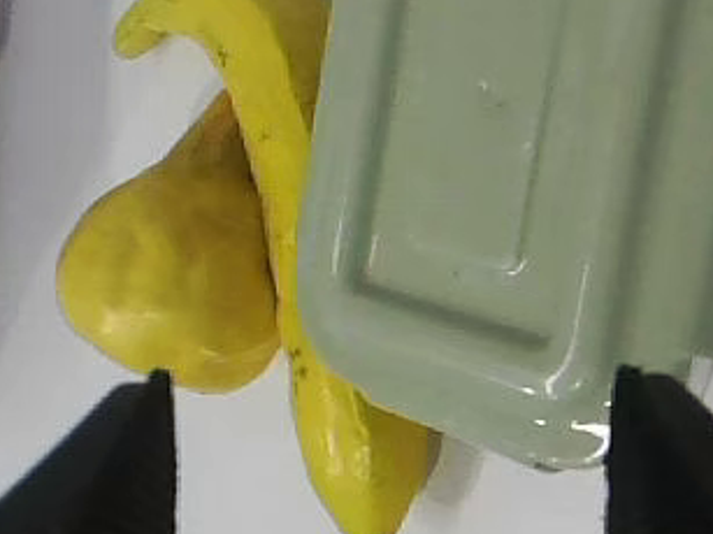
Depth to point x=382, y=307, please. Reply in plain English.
That's 24.4 centimetres.
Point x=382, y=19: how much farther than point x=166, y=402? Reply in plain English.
Roughly 12.9 centimetres farther from the camera.
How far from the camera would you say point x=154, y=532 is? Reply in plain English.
Maybe 11.1 centimetres.
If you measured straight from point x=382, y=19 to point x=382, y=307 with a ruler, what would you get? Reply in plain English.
Approximately 6.2 centimetres.
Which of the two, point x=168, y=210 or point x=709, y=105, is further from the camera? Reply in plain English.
It would be point x=168, y=210.
